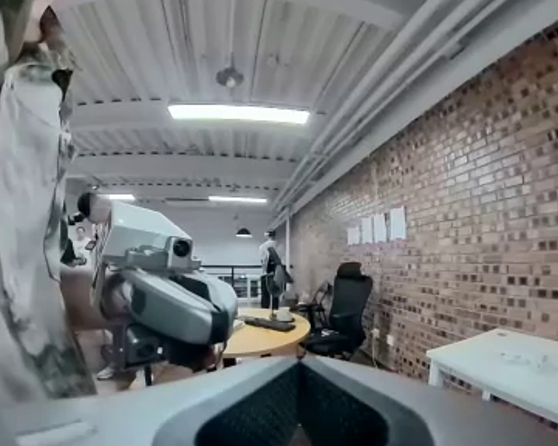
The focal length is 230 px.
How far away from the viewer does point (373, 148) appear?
7.844 feet

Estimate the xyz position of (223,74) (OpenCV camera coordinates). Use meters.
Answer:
(-0.400, -1.040, 1.504)

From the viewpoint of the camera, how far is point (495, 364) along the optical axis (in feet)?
1.871

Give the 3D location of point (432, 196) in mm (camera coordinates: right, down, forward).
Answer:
(1143, -218, 1543)

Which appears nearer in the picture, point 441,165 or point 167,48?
point 441,165

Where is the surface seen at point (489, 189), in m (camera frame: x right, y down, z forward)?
(1.222, -0.229, 1.062)

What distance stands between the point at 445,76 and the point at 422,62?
0.792ft

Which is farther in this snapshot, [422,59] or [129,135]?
[129,135]

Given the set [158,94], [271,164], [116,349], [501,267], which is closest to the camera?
[116,349]

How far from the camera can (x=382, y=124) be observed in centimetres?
222.4

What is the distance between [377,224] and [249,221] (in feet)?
10.517

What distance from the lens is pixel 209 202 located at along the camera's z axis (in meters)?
4.913

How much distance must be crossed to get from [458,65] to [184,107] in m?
2.070

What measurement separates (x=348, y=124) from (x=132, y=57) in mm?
2188

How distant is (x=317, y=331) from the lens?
2.047 metres

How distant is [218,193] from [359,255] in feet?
10.935

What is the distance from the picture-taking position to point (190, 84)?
7.434ft

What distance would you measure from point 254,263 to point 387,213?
3.416 metres

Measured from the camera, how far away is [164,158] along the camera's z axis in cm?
396.5

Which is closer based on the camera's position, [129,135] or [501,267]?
[501,267]

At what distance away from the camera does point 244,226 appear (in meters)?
4.997

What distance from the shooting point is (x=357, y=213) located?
8.930ft

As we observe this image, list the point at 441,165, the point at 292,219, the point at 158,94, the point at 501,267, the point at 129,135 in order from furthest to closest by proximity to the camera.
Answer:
the point at 292,219 → the point at 129,135 → the point at 158,94 → the point at 441,165 → the point at 501,267
